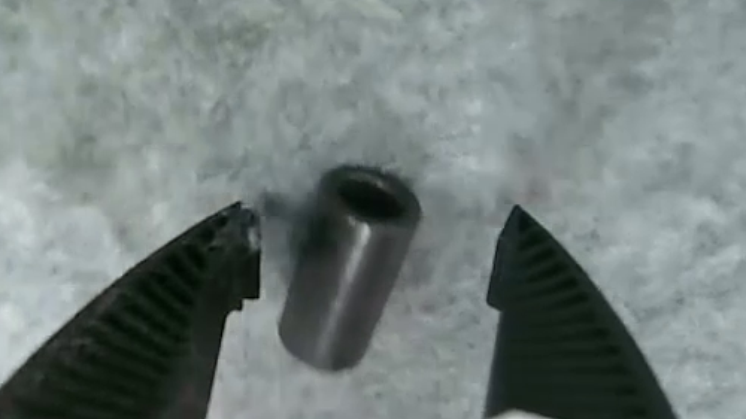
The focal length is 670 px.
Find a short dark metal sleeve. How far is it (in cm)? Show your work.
Position in the image: (346, 267)
Opposite edges: (303, 362), (379, 169)
Apparent size = √((379 - 303)² + (362 - 169)²) = 207 px
Real size ≈ 3.8 cm
Distance from the camera = focal length × real size / apparent size = 670 × 3.8 / 207 = 12.3 cm
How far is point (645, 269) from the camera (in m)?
0.13
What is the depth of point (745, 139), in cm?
11.6
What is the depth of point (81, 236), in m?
0.13
